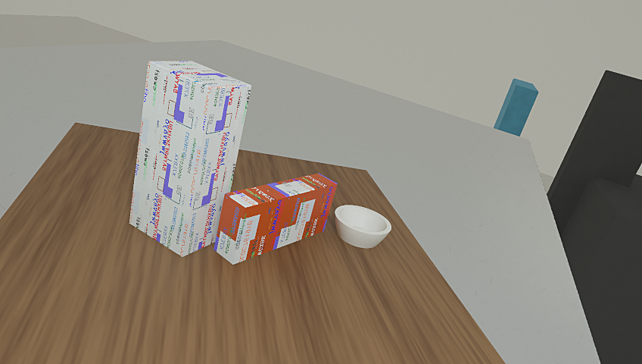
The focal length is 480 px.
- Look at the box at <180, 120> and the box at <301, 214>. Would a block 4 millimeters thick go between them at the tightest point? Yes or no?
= Yes
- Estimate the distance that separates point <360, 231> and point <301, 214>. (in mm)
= 56
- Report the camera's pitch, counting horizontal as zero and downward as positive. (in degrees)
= 22
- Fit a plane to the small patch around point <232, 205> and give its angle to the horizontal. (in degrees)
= 89
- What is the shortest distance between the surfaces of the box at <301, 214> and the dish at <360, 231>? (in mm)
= 6
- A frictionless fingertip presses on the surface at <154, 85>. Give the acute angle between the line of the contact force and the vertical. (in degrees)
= 90
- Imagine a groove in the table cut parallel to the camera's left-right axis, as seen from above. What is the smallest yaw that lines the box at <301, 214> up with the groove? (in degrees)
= 50
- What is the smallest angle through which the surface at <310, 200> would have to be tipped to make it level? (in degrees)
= 90
